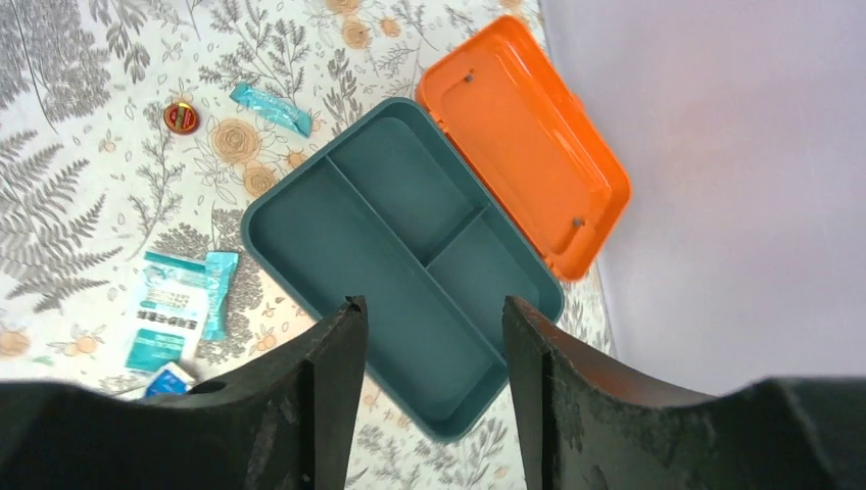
[request] With respect to the blue packet seen at column 275, row 109, does a leftward slide of the gripper in the camera image move it toward it or away from it?
[reply] Toward it.
[request] If the camera swivels sideways, in which direction, right or left, does the blue packet seen at column 275, row 109 get centred before it is lost?
[reply] Left.
